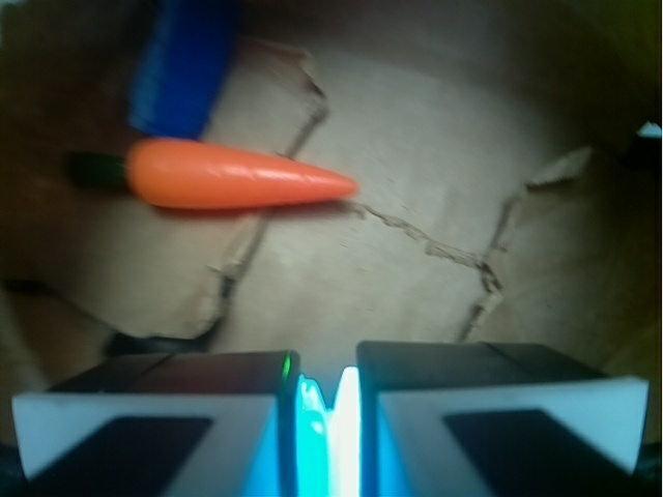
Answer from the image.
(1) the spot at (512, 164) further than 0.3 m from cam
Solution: No
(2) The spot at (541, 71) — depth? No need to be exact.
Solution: 14 cm
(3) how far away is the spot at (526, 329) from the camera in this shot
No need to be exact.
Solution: 15 cm
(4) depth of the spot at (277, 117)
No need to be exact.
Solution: 16 cm
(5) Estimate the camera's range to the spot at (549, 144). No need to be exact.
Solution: 15 cm
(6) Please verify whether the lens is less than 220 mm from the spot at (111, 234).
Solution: Yes
